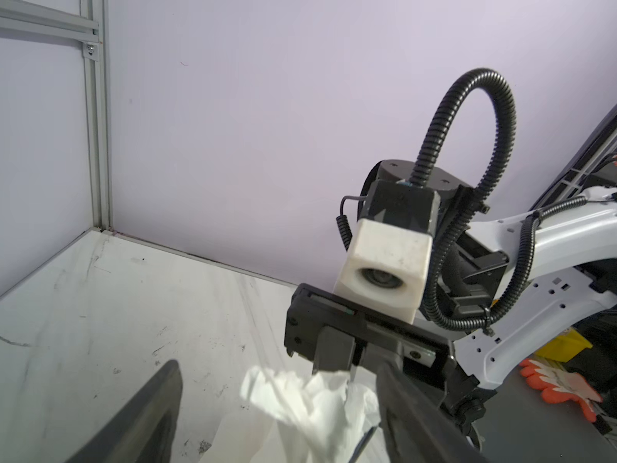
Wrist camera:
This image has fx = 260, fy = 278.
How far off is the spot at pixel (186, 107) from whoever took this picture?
~517 mm
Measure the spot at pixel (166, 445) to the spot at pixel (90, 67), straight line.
~634 mm
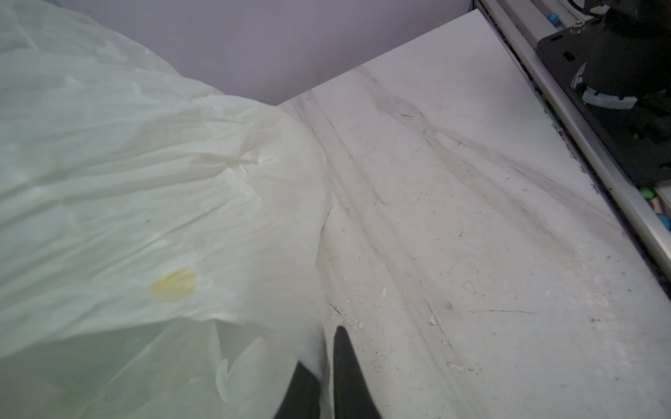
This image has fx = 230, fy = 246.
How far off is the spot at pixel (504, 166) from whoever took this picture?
~238 mm
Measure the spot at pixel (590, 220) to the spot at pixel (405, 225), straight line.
~143 mm
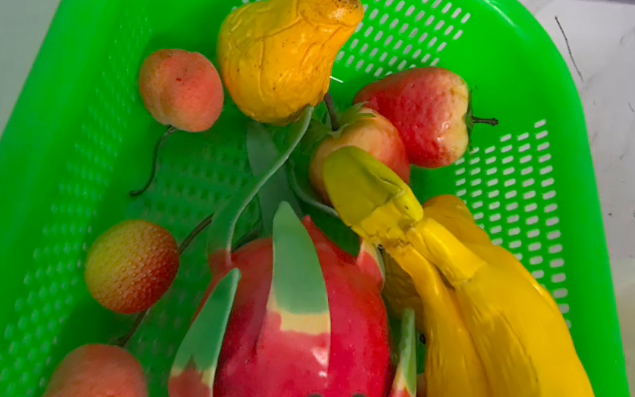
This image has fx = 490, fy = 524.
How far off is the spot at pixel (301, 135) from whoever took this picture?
~249 mm
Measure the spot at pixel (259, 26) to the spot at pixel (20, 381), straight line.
~164 mm
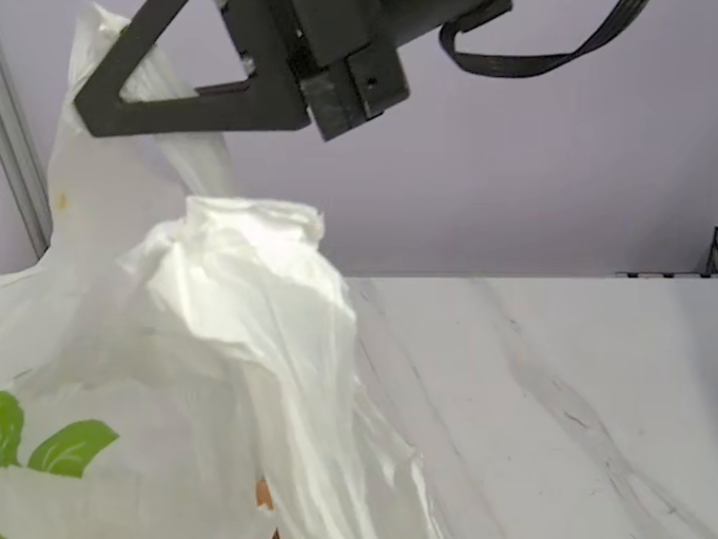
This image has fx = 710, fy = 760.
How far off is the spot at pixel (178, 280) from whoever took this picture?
~164 mm
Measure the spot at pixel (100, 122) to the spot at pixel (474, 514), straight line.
~385 mm
